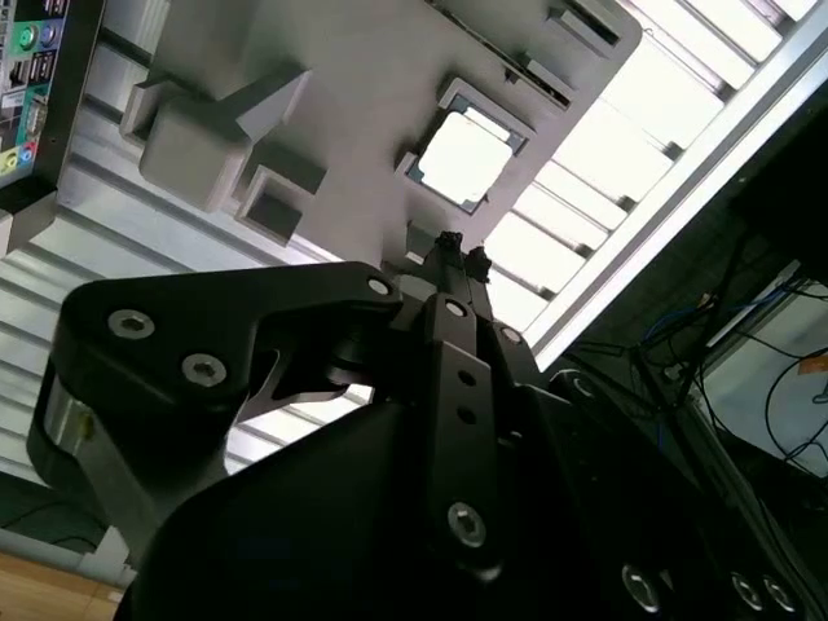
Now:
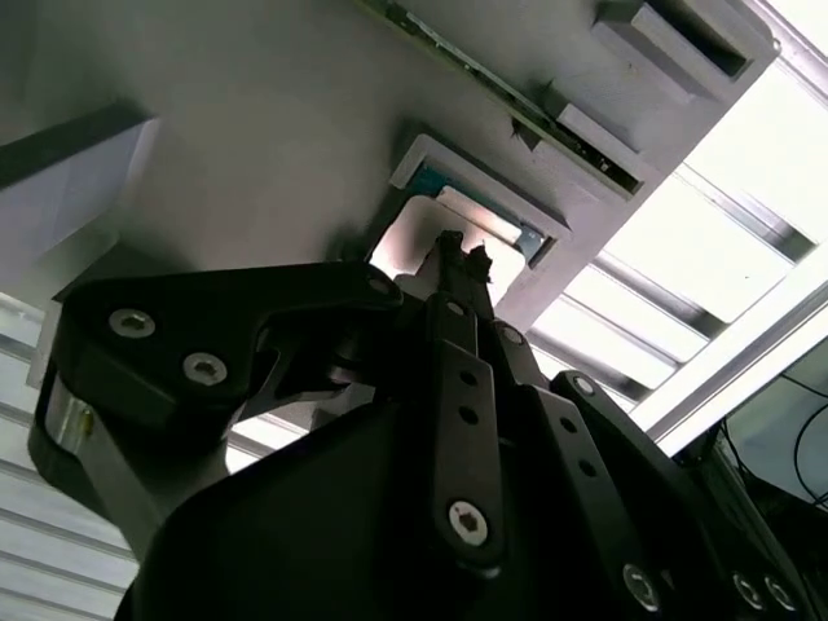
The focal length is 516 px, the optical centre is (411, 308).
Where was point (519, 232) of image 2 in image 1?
[508, 134]
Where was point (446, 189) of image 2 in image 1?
[469, 109]
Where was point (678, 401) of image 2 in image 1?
[611, 259]
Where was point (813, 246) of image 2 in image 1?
[683, 151]
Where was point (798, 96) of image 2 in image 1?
[662, 59]
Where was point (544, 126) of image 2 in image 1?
[520, 71]
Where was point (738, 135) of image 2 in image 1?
[631, 81]
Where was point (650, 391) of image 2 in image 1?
[593, 252]
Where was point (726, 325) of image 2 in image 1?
[637, 203]
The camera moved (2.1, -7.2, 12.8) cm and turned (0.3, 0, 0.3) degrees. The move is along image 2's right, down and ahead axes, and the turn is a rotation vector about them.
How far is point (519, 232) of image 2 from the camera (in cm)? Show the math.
Match in image 1: (508, 134)
Lens distortion: small
Corrected for the turn = (508, 134) rotated by (-0.3, 0, -0.3) degrees = (507, 136)
Disparity in y = 136 - 232 = -96 px
Pixels from centre = 136 - 308 = -172 px
Depth = (focal length * move down - pixels from centre * move ahead) / disparity = (516 * (-7.2) - (-172) * 12.8) / (-96) = (-3715.2 - (-2201.6)) / (-96) = -1513.6 / (-96) = 15.8 cm
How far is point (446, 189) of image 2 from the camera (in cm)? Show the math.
Match in image 1: (469, 109)
Lens distortion: small
Corrected for the turn = (469, 109) rotated by (-0.3, 0, -0.3) degrees = (468, 112)
Disparity in y = 112 - 189 = -77 px
Pixels from centre = 112 - 308 = -196 px
Depth = (focal length * move down - pixels from centre * move ahead) / disparity = (516 * (-7.2) - (-196) * 12.8) / (-77) = (-3715.2 - (-2508.8)) / (-77) = -1206.4 / (-77) = 15.7 cm
